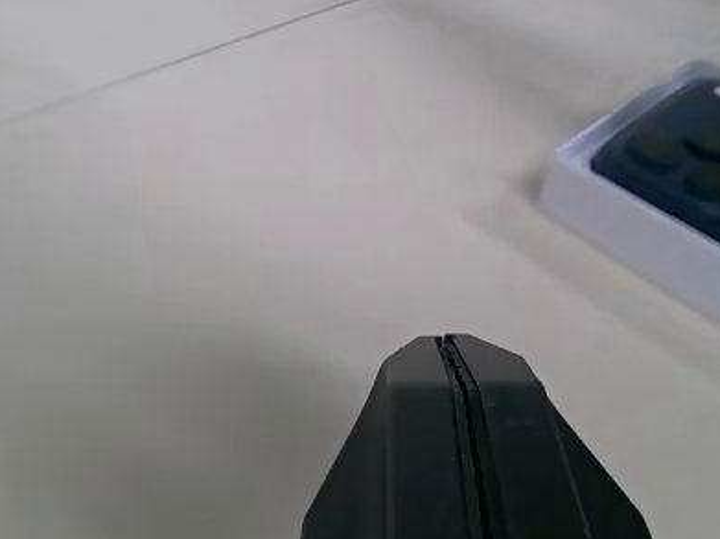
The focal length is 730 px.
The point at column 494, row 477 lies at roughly 0.064 m from the camera.
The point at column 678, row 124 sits 0.210 m from the camera.
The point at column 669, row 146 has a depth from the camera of 0.200 m.
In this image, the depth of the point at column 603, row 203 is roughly 0.193 m.
